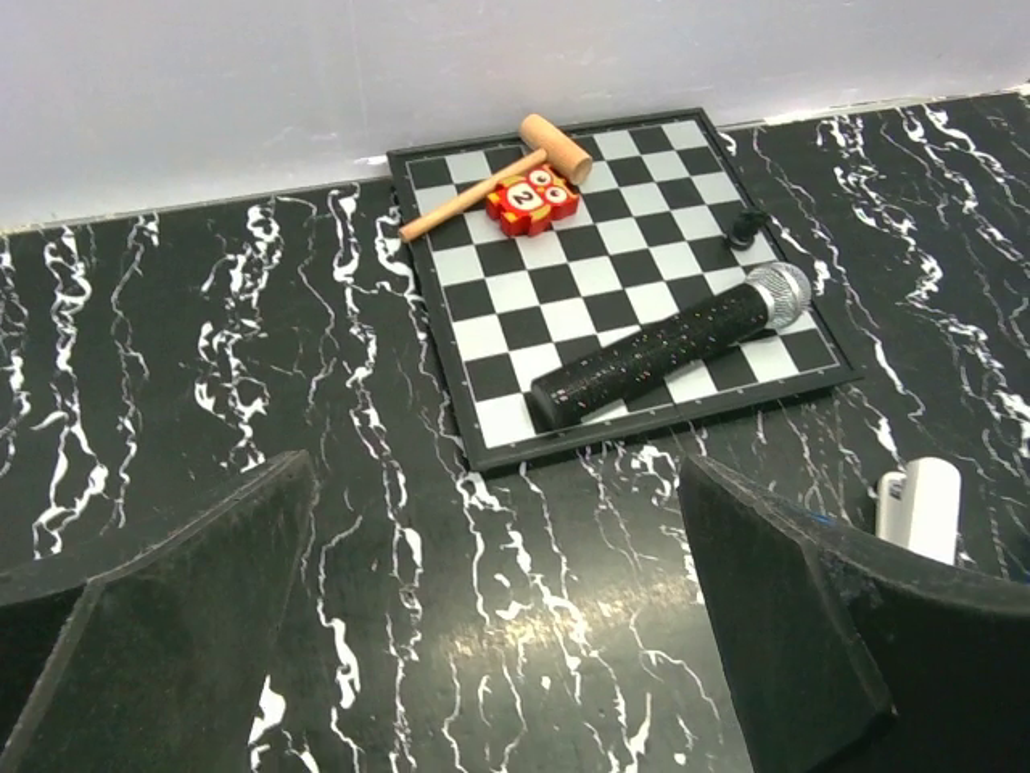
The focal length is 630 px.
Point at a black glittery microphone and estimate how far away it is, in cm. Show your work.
Position in the image: (770, 298)
Opposite edges: (536, 414), (807, 279)
Size in pixels = sqrt((807 - 536)^2 + (414 - 279)^2) = 303 px
Actual size ≈ 22.7 cm
Depth = focal length * actual size / size in pixels = 630 * 22.7 / 303 = 47.2 cm
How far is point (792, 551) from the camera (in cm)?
9.2
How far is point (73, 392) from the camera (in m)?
0.464
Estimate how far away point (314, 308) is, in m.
0.512
